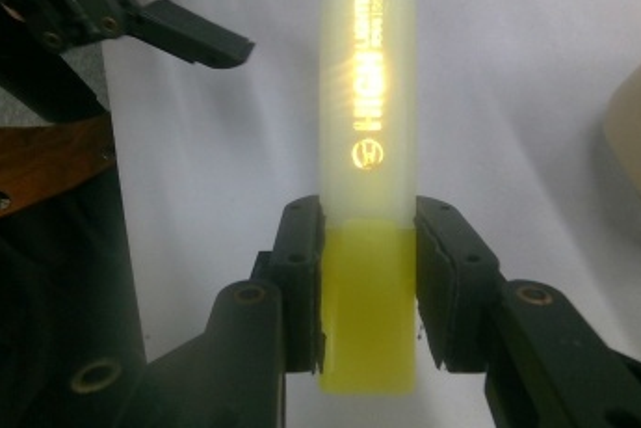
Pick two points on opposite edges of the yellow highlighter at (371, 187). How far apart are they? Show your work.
Physical size ≈ 1.9 cm
Opposite edges: (322, 187), (413, 187)
Apparent size = 413 - 322 = 91 px
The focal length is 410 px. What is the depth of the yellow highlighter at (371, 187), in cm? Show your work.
Distance from the camera = focal length * physical size / apparent size = 410 * 1.9 / 91 = 8.6 cm
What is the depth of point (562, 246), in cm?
16.0
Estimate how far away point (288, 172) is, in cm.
18.5
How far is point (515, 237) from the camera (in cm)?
16.4
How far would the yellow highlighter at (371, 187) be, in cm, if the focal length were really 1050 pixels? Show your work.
Distance from the camera = focal length * physical size / apparent size = 1050 * 1.9 / 91 = 21.9 cm
